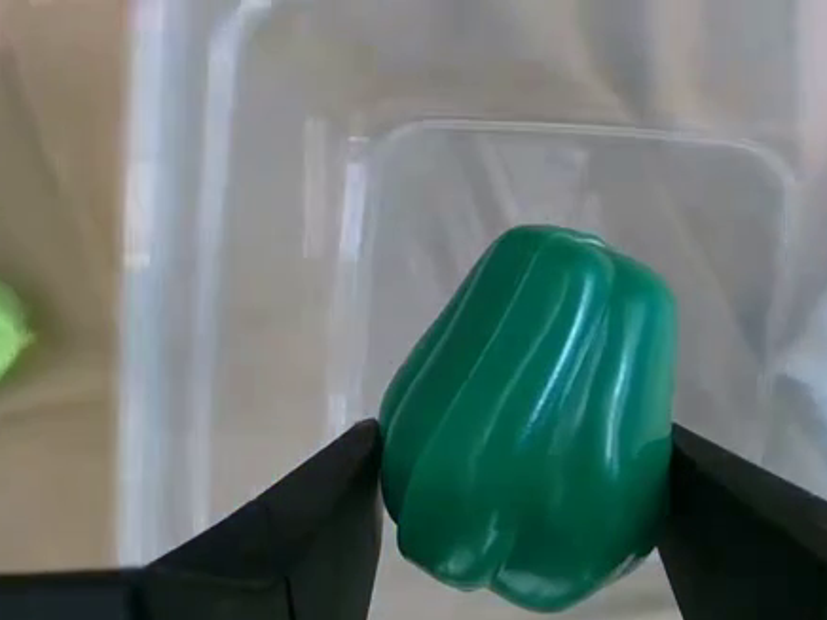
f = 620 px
how wide is the green pepper, more than 80 mm? Yes or no?
no
